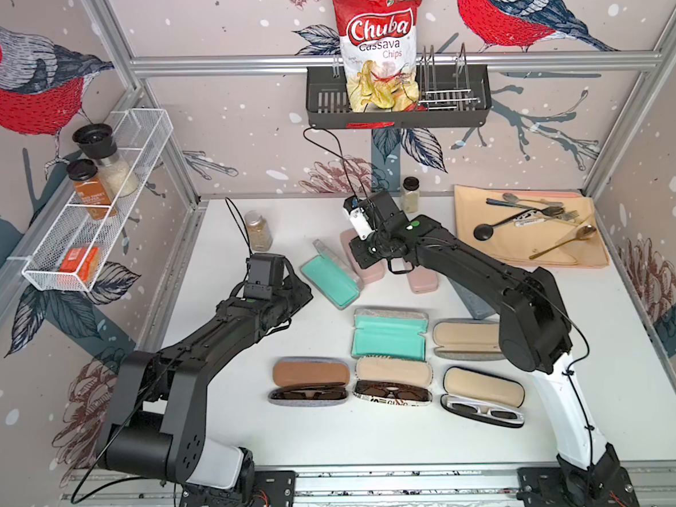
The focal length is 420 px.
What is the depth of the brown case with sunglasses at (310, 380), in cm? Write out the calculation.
Actual span ≈ 16.9 cm
Opposite edges: (270, 380), (351, 380)
Apparent span = 351 − 270 = 81 px
Depth = focal length × actual span / apparent span = 420 × 16.9 / 81 = 87.6 cm
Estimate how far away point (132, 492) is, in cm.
76.3
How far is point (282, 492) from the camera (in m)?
0.746
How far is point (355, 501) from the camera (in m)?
0.741
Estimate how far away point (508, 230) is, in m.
1.142
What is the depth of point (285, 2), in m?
0.876
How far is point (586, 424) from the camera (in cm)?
62.8
